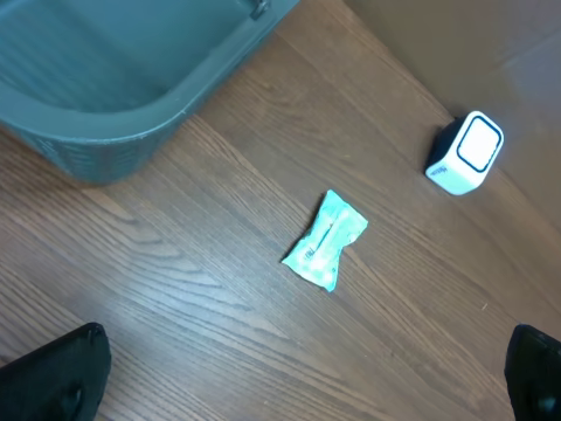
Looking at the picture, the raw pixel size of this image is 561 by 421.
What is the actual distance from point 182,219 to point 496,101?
0.584 m

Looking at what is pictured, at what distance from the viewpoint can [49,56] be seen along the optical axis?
47.7 centimetres

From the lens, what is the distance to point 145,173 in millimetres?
489

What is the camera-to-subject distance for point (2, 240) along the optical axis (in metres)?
0.420

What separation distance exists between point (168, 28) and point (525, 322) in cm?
79.7

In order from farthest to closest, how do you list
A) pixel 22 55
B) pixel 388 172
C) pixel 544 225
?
pixel 544 225
pixel 388 172
pixel 22 55

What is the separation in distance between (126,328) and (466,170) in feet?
1.858

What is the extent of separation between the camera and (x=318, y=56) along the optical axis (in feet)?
2.084

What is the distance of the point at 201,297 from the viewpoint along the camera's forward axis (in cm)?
48.3

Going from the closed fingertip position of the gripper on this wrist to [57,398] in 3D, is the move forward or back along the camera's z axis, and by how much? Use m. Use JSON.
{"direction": "back", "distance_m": 0.018}

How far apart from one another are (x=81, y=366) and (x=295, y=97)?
562 millimetres

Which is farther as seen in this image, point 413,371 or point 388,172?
point 388,172

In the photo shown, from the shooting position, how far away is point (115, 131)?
11.44 inches

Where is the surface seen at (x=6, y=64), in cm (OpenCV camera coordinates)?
(-31.8, -16.9, 45.7)

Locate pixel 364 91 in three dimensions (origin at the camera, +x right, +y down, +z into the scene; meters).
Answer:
(0.147, -0.208, 0.658)

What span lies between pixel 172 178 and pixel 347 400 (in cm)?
38.9

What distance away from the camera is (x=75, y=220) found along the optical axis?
450mm

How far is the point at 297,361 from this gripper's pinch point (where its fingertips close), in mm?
450

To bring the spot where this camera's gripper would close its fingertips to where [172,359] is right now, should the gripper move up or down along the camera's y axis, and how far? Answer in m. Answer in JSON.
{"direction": "down", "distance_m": 0.143}

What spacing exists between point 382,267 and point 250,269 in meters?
0.219

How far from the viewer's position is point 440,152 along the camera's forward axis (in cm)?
65.3

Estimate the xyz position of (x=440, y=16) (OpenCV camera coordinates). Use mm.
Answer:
(268, -325, 619)

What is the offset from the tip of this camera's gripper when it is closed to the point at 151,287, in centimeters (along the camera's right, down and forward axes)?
(-15.9, 5.8, 37.0)

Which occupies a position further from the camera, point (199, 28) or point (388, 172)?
point (388, 172)

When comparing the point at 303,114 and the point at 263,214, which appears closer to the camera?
the point at 263,214

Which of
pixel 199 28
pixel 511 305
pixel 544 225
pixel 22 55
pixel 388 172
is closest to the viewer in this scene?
pixel 22 55

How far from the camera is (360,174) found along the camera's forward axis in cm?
61.7
